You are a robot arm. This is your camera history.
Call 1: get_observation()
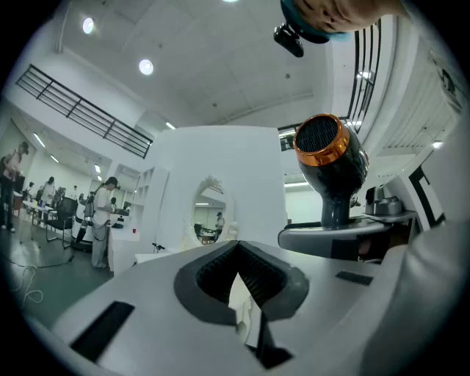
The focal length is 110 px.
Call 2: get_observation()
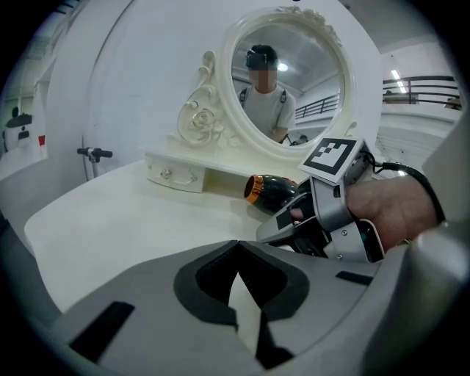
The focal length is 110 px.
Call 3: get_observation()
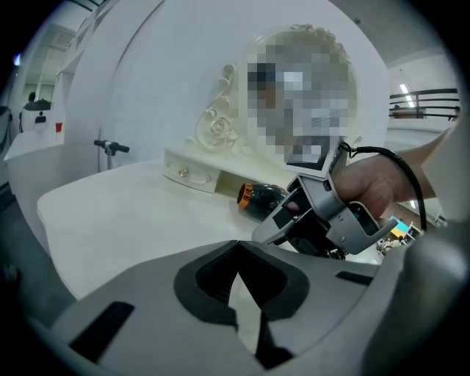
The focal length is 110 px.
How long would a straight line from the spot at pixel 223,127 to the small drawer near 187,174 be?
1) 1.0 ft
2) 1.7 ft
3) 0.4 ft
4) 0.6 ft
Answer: 4) 0.6 ft
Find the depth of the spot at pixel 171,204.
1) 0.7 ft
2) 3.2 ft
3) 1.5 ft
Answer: 1) 0.7 ft
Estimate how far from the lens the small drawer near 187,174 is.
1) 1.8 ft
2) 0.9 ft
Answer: 2) 0.9 ft
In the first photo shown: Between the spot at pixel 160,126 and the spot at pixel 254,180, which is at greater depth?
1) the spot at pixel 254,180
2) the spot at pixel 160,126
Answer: 2) the spot at pixel 160,126
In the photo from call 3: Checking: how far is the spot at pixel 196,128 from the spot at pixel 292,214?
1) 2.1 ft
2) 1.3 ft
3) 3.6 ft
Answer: 2) 1.3 ft
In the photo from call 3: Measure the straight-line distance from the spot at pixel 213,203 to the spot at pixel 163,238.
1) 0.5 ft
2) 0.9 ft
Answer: 1) 0.5 ft
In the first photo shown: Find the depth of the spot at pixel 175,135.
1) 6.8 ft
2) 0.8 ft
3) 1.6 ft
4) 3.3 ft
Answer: 1) 6.8 ft
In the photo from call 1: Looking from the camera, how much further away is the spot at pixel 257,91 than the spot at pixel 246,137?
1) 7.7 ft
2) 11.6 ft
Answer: 1) 7.7 ft
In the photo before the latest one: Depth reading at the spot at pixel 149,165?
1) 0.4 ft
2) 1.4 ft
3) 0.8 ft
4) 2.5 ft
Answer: 3) 0.8 ft
